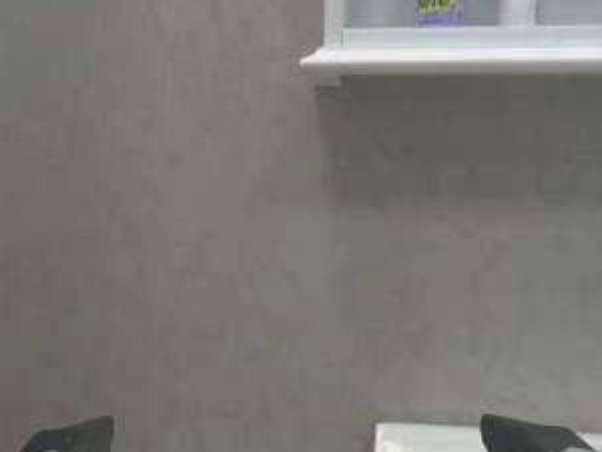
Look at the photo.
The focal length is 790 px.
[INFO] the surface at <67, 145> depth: 89.1 cm
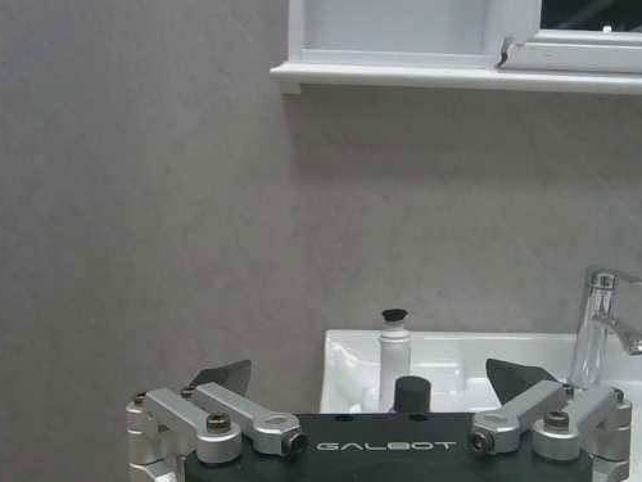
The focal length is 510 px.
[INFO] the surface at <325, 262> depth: 79.3 cm
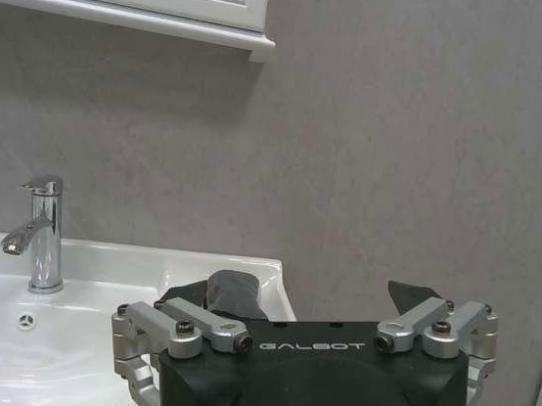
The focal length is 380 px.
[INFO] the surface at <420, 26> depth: 70.0 cm
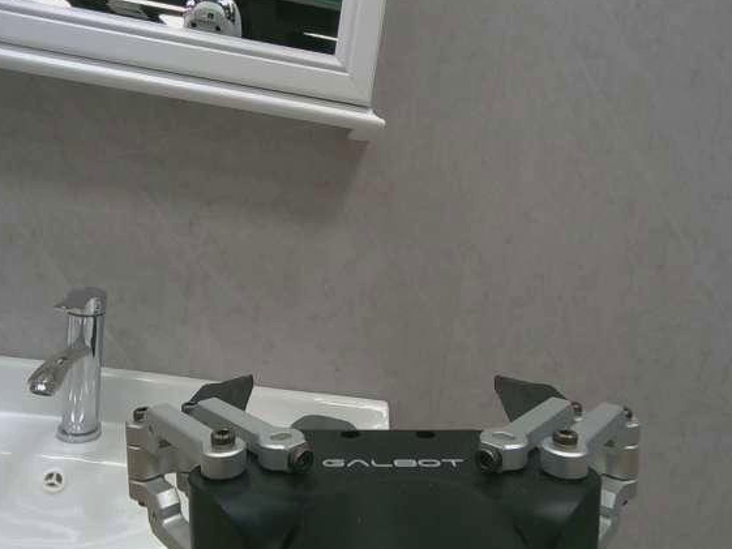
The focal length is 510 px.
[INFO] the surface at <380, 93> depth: 68.4 cm
